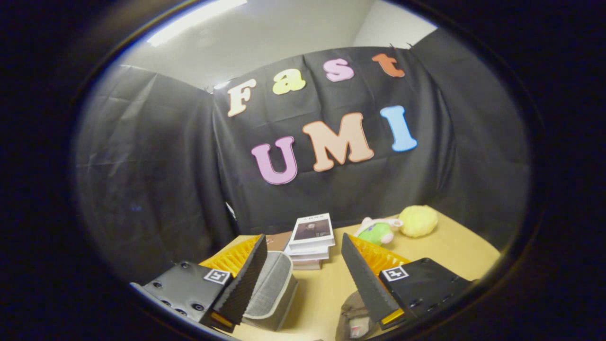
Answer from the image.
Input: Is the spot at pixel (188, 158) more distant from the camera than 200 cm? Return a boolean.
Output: false
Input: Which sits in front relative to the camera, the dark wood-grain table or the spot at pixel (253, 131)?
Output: not visible
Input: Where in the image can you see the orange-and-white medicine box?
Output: can't see any orange-and-white medicine box
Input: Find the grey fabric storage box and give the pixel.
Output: (271, 291)
